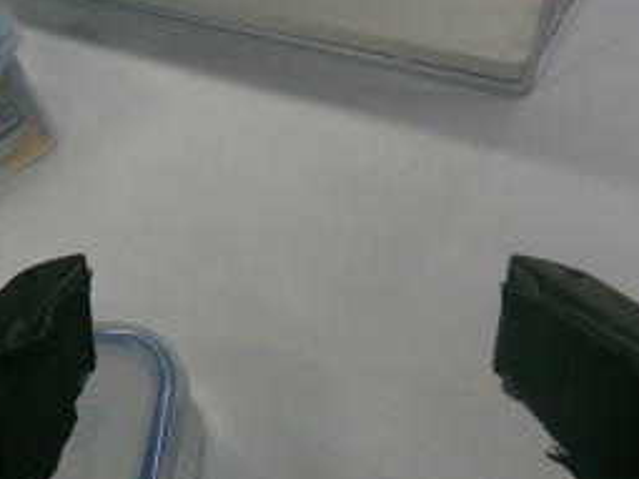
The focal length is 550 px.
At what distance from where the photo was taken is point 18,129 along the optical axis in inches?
9.87

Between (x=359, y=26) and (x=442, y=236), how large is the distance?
0.127 metres

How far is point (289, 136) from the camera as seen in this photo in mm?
261

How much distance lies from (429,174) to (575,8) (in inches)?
5.10

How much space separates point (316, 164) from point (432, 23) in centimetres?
9.4

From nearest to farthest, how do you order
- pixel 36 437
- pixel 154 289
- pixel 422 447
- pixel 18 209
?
pixel 36 437, pixel 422 447, pixel 154 289, pixel 18 209

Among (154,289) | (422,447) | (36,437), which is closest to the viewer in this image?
(36,437)

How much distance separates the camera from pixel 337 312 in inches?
8.01

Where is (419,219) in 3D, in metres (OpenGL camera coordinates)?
(0.039, 0.008, -0.225)

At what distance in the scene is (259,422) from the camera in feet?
0.594

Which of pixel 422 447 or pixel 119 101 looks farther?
pixel 119 101

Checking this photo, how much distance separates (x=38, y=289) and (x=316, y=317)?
0.440 ft

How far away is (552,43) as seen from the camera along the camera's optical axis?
27.8 centimetres

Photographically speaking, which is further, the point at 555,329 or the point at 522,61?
the point at 522,61

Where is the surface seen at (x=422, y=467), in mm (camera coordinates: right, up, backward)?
(31, -70, -170)

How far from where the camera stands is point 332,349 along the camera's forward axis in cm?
19.5

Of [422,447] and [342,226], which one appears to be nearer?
[422,447]

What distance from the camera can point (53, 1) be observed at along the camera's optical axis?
1.203 ft

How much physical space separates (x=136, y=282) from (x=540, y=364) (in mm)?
172

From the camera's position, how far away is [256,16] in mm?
303

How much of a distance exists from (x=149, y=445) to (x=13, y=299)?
69mm

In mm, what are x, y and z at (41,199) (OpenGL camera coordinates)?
(-137, 20, -254)

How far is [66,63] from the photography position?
1.054 ft
